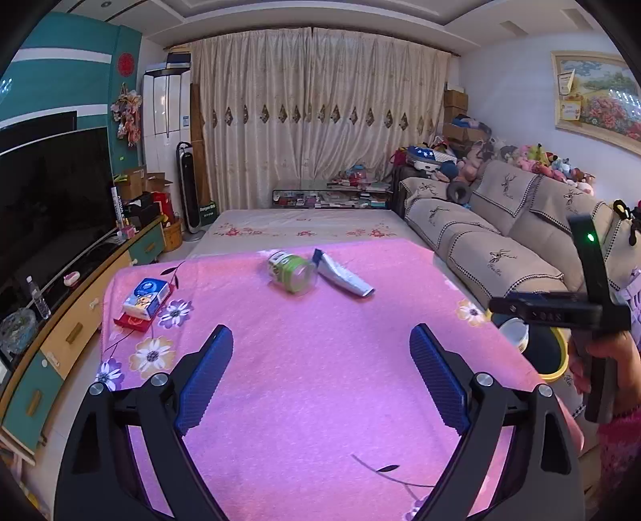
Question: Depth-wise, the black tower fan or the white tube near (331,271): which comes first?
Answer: the white tube

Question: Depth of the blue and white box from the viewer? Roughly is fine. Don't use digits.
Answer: thirty centimetres

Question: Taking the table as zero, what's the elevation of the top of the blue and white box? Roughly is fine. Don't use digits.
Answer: three centimetres

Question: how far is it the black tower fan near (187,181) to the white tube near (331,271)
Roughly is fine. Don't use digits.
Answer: two hundred eighteen centimetres

